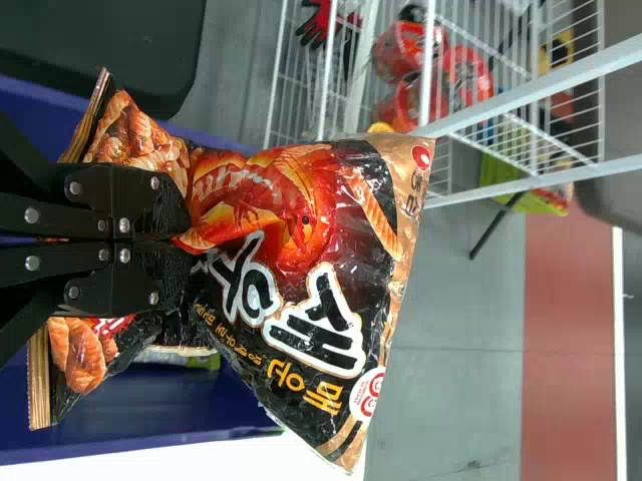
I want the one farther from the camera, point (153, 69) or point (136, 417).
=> point (153, 69)
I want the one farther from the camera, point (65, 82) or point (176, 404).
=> point (65, 82)
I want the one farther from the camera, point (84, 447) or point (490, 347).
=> point (490, 347)
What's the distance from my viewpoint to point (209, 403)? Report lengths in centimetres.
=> 16.0
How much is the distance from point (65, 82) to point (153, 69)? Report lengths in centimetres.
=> 3.9
